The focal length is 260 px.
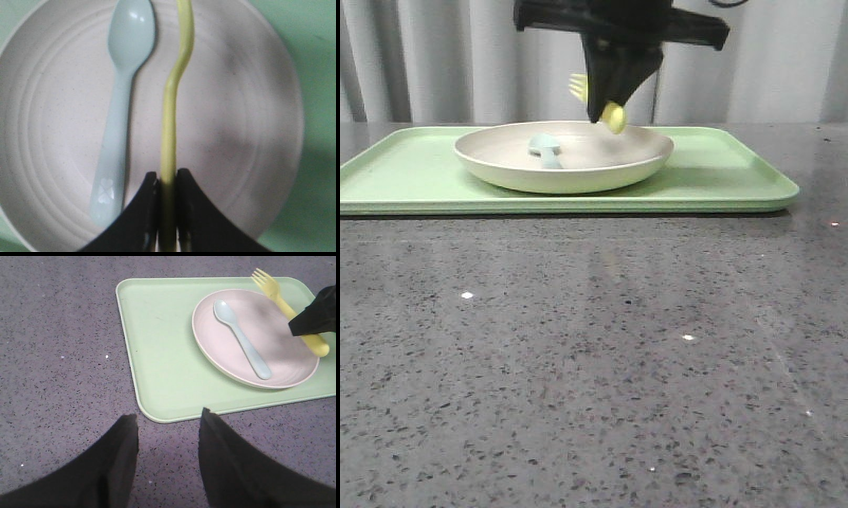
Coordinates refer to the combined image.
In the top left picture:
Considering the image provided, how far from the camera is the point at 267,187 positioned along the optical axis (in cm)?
15.1

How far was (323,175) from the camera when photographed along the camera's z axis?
0.547ft

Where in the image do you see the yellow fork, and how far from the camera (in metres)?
(169, 132), 0.106 metres

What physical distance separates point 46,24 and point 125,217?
0.150m

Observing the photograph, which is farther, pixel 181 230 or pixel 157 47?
pixel 157 47

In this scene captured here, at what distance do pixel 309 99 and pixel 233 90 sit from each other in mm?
49

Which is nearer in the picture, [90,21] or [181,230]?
[181,230]

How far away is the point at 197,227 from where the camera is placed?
71 millimetres

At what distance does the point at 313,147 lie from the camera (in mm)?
168

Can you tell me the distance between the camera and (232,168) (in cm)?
17.2

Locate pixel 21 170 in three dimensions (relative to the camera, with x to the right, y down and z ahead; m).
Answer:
(-0.096, 0.034, 0.172)

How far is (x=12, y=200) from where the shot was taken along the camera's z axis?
6.45 inches

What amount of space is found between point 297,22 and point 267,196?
11.5 cm

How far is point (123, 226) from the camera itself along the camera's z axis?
7.3 centimetres

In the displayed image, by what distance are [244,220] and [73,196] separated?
111 millimetres

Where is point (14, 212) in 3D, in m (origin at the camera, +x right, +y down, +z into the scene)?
(-0.094, 0.057, 0.161)

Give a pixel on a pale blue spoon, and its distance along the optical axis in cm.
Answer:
[122, 105], 17.1 cm

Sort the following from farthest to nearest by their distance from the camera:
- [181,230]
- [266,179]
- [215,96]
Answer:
[215,96] > [266,179] > [181,230]

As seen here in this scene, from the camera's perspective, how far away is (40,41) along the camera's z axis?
0.176 metres
